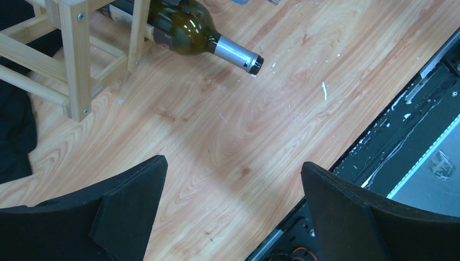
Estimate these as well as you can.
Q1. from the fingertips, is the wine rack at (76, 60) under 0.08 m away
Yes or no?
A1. No.

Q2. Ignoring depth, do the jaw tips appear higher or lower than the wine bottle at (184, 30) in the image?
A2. Lower.

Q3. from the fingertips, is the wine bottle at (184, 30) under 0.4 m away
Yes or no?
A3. Yes.

